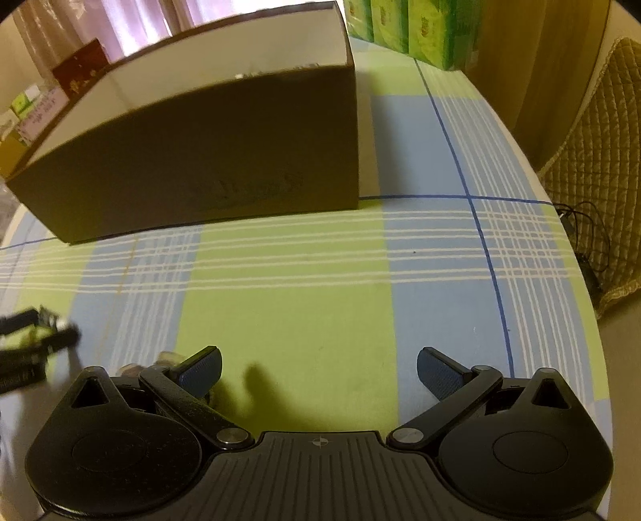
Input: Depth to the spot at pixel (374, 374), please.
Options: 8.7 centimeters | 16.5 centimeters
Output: 16.5 centimeters
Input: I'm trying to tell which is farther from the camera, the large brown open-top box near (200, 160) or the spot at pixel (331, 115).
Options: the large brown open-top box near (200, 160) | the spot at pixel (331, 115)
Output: the large brown open-top box near (200, 160)
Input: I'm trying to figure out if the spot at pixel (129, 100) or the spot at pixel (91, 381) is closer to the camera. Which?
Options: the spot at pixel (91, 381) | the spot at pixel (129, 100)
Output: the spot at pixel (91, 381)
